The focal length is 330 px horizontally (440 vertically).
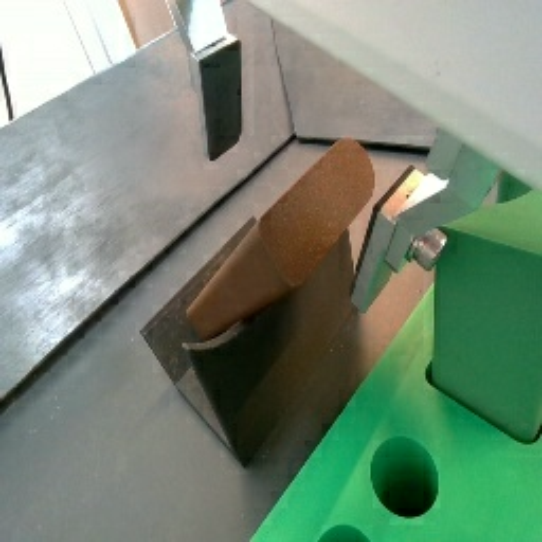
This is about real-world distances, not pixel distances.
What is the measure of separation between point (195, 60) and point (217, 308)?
9.6 cm

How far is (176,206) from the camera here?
0.40 m

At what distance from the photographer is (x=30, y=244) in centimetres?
34.0

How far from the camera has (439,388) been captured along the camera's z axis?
12.8 centimetres

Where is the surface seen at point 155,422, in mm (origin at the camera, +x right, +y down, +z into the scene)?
(-78, 80, 235)

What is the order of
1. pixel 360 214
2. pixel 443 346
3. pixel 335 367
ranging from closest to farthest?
pixel 443 346
pixel 335 367
pixel 360 214

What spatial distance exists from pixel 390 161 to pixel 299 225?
270 mm

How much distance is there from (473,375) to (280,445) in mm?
113

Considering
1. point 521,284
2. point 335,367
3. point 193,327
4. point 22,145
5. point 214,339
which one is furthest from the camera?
point 22,145

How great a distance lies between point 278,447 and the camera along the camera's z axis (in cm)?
19.3

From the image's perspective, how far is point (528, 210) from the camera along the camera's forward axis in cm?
10.0

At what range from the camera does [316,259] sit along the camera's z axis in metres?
0.13

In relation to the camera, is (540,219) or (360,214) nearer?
(540,219)

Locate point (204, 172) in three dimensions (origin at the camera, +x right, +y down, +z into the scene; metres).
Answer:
(-0.077, -0.096, 0.421)

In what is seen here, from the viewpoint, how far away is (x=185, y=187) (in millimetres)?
408

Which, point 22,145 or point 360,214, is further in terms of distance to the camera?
point 22,145

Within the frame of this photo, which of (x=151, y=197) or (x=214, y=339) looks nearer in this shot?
(x=214, y=339)

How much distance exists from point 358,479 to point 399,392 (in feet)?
0.11

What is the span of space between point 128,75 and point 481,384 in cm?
46.7

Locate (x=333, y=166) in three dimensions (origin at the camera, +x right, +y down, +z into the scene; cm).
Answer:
(2.9, -3.3, 13.8)

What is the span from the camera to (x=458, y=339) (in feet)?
0.36

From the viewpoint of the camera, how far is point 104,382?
281mm

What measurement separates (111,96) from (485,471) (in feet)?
1.52
